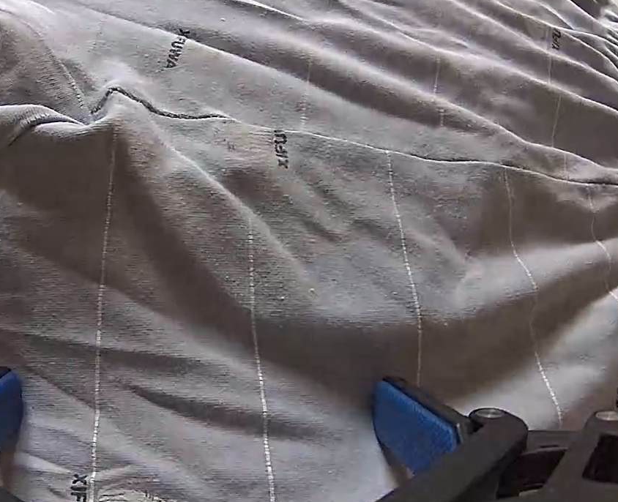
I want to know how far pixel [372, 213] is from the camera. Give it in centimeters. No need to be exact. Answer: Around 17cm
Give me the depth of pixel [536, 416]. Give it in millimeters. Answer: Around 158mm
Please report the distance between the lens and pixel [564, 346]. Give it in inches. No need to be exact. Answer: Around 6in
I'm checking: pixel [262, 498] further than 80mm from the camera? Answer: Yes
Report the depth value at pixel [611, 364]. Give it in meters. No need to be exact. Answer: Around 0.16m
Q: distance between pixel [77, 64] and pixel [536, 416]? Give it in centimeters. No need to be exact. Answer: Around 19cm
